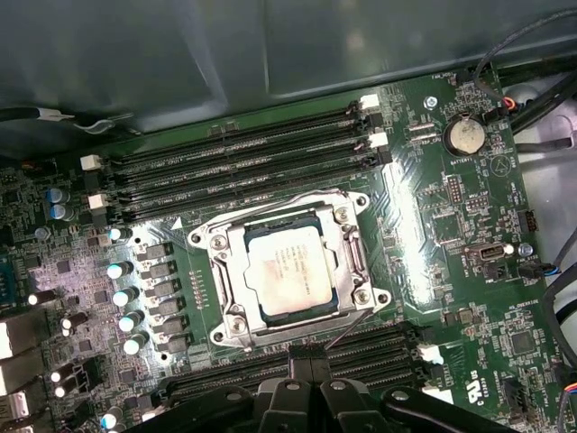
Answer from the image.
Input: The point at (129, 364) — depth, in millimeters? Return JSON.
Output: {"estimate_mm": 196}
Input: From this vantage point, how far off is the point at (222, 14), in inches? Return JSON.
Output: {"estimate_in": 4.4}
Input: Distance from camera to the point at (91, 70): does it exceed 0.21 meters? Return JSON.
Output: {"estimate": false}
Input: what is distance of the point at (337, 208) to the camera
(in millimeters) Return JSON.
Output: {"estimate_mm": 196}
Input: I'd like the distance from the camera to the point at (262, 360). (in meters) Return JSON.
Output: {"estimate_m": 0.196}
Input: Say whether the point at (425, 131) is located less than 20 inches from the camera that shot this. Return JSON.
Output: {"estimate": true}
